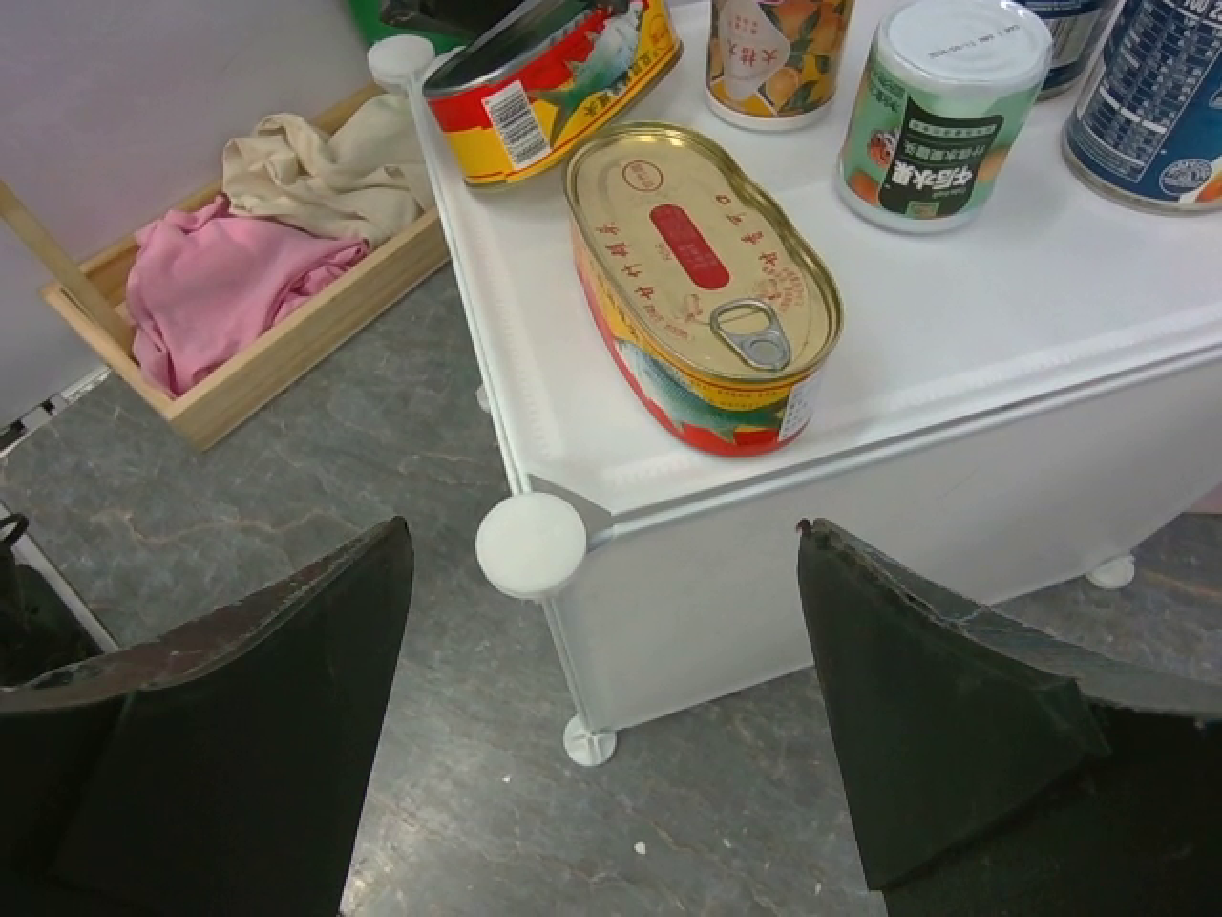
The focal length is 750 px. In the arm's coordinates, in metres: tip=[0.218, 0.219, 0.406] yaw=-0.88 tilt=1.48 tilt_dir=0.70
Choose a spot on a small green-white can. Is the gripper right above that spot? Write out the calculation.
Small green-white can: at (957, 67)
Going straight down, the gripper lands at: (640, 830)
Offset right in the image ≈ 0.129 m
Offset up in the image ≈ 0.201 m
Image right, in the arm's axes = (cos(yaw), sin(yaw)) = (cos(-0.88), sin(-0.88)) = (0.637, -0.771)
Image up, in the arm's axes = (-sin(yaw), cos(yaw)) = (0.771, 0.637)
Move = offset right · image right + offset up · image up = 0.129 · (0.637, -0.771) + 0.201 · (0.771, 0.637) = (0.237, 0.029) m
Goal = tip + move = (0.218, 0.219) + (0.237, 0.029) = (0.455, 0.248) m
Distance to move = √(0.237² + 0.029²) = 0.239 m
Lined up (within 0.02 m)? 0.239 ≥ 0.02, so no
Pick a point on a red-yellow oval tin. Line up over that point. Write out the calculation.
Red-yellow oval tin: at (562, 65)
Going straight down, the gripper lands at: (640, 830)
Offset right in the image ≈ -0.019 m
Offset up in the image ≈ 0.227 m
Image right, in the arm's axes = (cos(yaw), sin(yaw)) = (cos(-0.88), sin(-0.88)) = (0.637, -0.771)
Image up, in the arm's axes = (-sin(yaw), cos(yaw)) = (0.771, 0.637)
Move = offset right · image right + offset up · image up = -0.019 · (0.637, -0.771) + 0.227 · (0.771, 0.637) = (0.163, 0.159) m
Goal = tip + move = (0.218, 0.219) + (0.163, 0.159) = (0.381, 0.378) m
Distance to move = √(0.163² + 0.159²) = 0.228 m
Already lined up (within 0.02 m)? 0.228 ≥ 0.02, so no
